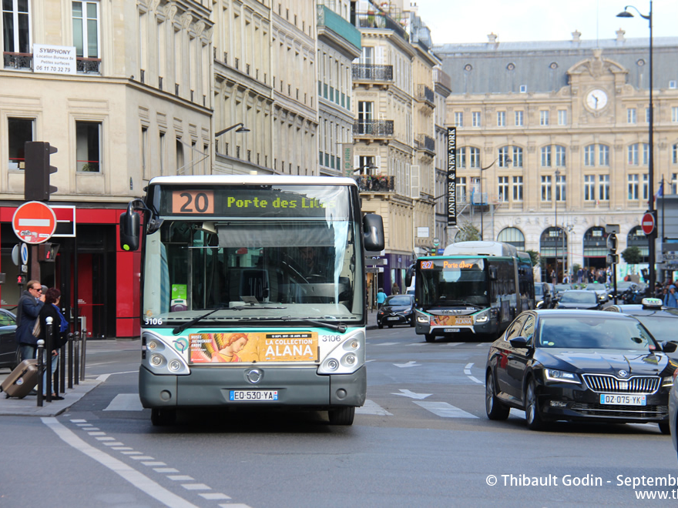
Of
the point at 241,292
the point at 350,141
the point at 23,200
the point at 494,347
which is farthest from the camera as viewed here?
the point at 350,141

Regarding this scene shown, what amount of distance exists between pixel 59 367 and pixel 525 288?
108 feet

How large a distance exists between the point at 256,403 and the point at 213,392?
471 millimetres

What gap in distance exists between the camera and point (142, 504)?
28.2ft

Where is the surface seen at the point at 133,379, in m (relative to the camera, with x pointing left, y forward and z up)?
(3.87, 23.27, -2.36)

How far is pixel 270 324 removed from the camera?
43.1ft

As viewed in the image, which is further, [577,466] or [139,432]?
[139,432]

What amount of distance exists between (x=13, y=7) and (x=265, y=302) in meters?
28.4

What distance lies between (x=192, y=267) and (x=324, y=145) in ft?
189

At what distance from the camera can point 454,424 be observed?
15.4m

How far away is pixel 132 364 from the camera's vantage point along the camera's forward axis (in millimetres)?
28747

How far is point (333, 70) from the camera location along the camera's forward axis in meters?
73.3

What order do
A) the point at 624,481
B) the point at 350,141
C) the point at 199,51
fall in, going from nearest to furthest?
the point at 624,481 < the point at 199,51 < the point at 350,141

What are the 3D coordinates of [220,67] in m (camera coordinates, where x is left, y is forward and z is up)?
(4.92, 51.28, 7.77)

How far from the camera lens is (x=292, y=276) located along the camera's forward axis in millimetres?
13351

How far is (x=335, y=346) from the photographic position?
13150 millimetres

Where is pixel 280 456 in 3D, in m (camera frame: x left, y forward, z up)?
(0.54, 11.45, -1.89)

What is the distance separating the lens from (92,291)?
132 ft

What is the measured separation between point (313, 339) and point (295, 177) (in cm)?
193

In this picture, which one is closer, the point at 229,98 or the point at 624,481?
the point at 624,481

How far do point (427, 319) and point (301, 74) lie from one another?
28.3 metres

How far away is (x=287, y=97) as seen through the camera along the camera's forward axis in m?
62.0

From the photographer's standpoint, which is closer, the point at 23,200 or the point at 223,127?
the point at 23,200
